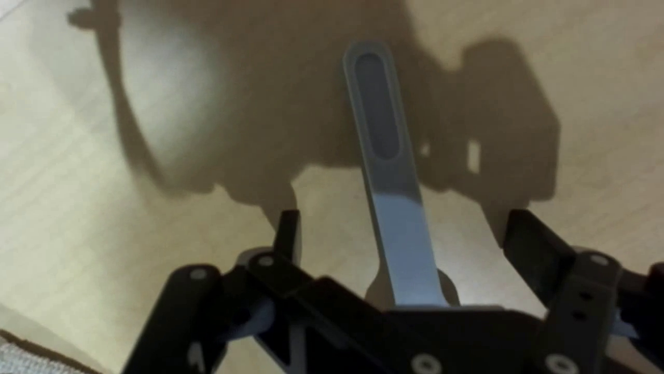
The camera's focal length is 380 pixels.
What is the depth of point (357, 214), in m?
0.167
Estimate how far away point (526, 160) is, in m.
0.160
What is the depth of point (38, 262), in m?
0.174
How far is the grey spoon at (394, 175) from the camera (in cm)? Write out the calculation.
Real span ≈ 2.1 cm
Edges: (365, 182), (415, 171)
Span in pixels = sqrt((415 - 365)^2 + (182 - 171)^2) = 51 px
Depth = focal length * real span / span in pixels = 380 * 2.1 / 51 = 15.6 cm
